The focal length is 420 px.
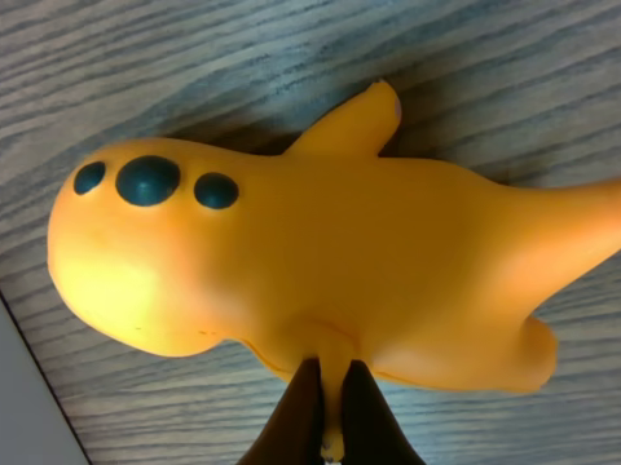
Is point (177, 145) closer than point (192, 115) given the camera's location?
Yes

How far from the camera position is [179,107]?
0.144 metres

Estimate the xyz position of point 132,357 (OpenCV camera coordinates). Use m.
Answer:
(-0.080, 0.056, 0.191)

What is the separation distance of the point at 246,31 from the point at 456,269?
9.6 centimetres

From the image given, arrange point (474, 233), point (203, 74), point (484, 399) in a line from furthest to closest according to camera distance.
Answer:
1. point (484, 399)
2. point (203, 74)
3. point (474, 233)

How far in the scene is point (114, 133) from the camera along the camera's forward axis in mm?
150

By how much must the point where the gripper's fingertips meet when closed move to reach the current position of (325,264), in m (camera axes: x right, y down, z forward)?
(0.000, -0.026, 0.017)

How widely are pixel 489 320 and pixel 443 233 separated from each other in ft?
0.095

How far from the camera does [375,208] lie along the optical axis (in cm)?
11.5

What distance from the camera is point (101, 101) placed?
0.480ft

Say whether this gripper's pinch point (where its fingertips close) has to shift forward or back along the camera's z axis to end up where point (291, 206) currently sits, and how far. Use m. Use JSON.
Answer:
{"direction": "forward", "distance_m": 0.019}

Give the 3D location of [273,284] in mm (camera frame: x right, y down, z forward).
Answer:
(-9, 14, 111)

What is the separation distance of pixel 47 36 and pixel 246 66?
6.7 cm

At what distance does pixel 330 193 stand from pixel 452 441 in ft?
0.469

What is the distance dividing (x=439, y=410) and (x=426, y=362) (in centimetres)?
8.2

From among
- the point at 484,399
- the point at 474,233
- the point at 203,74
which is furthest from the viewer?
the point at 484,399

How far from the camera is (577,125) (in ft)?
0.425

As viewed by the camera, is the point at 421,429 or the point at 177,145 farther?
the point at 421,429

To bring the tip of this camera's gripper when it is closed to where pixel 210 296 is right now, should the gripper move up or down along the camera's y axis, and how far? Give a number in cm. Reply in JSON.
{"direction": "up", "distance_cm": 1.8}

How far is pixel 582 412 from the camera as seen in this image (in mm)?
174

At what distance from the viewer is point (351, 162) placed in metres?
0.122

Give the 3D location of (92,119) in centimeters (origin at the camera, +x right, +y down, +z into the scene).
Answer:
(-7.6, -4.0, 14.9)

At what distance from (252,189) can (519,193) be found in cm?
7.6

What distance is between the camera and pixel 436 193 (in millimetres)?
117

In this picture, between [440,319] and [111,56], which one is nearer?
[440,319]

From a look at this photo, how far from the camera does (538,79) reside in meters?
0.126

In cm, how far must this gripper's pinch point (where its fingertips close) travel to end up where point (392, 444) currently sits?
3.8
